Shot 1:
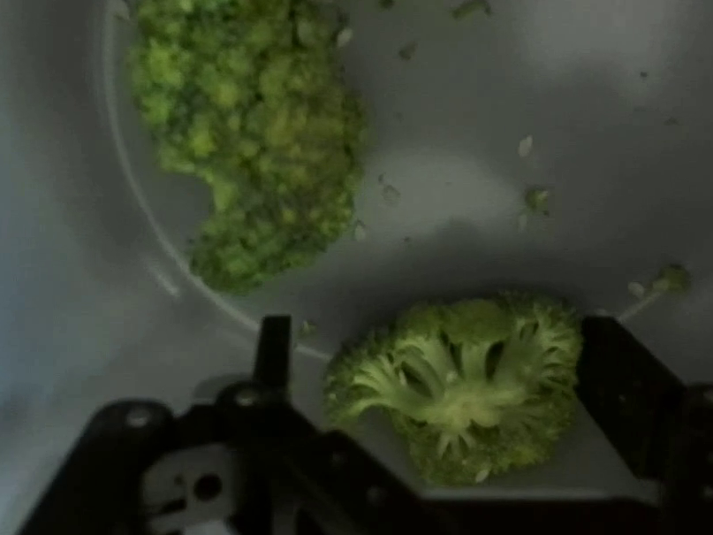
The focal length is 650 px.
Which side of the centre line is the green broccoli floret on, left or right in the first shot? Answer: right
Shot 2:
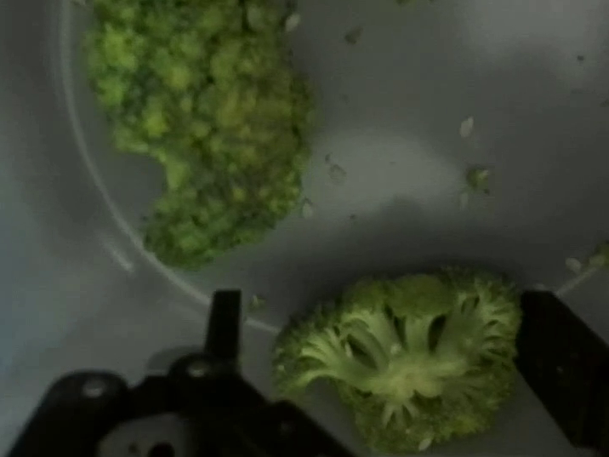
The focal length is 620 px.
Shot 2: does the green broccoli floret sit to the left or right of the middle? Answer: right
